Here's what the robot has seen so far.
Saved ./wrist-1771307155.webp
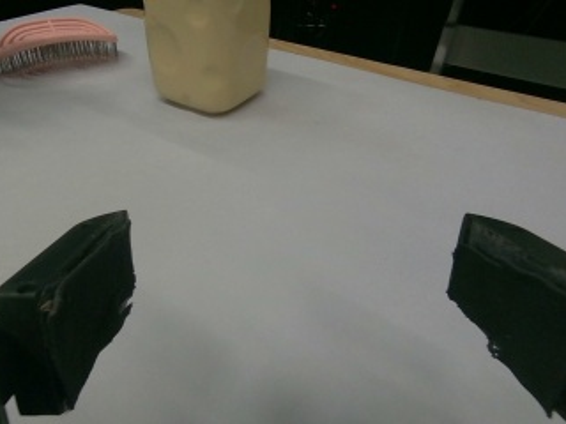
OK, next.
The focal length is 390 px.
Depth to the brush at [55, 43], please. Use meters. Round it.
Approximately 0.37 m
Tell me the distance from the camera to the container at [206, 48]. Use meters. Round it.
Approximately 0.28 m
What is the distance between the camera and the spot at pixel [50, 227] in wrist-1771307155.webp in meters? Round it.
Approximately 0.21 m
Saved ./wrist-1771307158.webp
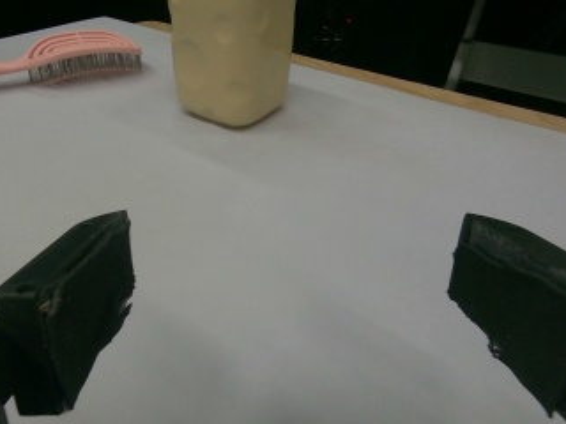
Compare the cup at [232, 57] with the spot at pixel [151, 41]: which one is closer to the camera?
The cup at [232, 57]
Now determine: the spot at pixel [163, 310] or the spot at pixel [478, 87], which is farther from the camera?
The spot at pixel [478, 87]
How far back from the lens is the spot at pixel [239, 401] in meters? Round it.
Approximately 0.15 m
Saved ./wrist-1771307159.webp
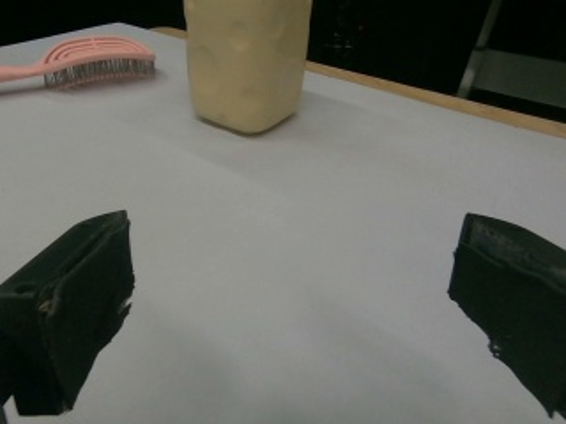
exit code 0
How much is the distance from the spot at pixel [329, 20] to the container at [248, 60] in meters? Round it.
Approximately 1.57 m
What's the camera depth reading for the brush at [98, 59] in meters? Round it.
Approximately 0.38 m
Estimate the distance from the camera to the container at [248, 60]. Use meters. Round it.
Approximately 0.28 m
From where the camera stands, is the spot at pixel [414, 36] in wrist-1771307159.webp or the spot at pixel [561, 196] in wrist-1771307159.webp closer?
The spot at pixel [561, 196] in wrist-1771307159.webp
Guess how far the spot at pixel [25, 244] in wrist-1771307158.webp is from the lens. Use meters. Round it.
Approximately 0.21 m
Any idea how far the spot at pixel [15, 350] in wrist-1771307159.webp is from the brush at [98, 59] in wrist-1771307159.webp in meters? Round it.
Approximately 0.40 m
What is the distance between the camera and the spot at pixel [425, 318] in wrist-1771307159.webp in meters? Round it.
Approximately 0.19 m
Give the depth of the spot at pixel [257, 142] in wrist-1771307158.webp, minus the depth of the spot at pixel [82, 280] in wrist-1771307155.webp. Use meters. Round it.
0.25 m
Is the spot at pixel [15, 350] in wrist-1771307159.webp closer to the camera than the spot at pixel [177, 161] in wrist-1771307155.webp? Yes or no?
Yes
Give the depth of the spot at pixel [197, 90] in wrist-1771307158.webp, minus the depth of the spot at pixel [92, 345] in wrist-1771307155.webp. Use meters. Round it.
0.25 m
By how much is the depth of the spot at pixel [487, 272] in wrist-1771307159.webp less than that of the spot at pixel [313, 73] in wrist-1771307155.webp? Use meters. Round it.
0.32 m
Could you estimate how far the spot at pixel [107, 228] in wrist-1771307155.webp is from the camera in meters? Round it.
Approximately 0.08 m
